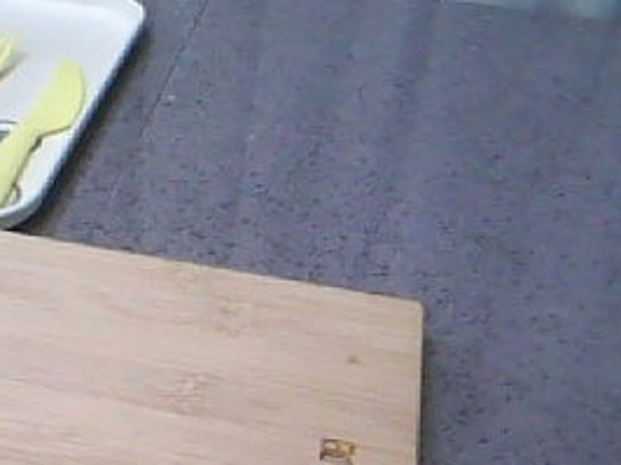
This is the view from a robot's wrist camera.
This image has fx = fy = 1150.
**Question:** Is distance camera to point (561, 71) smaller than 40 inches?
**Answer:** Yep

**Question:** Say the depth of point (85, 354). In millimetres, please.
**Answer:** From the lens, point (85, 354) is about 365 millimetres away.

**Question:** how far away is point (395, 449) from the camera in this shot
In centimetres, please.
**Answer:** Relative to the camera, point (395, 449) sits at a depth of 34.8 centimetres.

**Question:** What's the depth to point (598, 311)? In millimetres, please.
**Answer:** The distance from the camera to point (598, 311) is 465 millimetres.

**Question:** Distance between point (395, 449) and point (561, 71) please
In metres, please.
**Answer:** The actual distance between point (395, 449) and point (561, 71) is close to 0.381 metres.

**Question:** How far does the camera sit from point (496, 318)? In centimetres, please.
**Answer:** The estimated depth of point (496, 318) from the camera is 44.9 centimetres.

